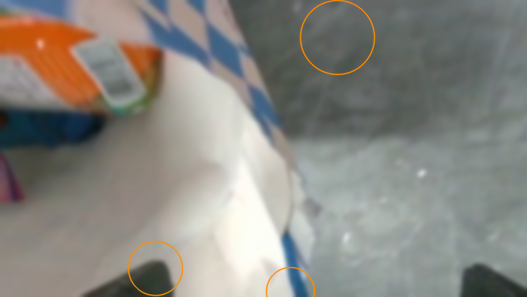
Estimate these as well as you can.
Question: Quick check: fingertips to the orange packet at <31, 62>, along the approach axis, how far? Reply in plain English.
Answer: That'd be 96 mm.

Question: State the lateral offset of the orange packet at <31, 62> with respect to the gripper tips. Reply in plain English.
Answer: Looks like 123 mm to the left.

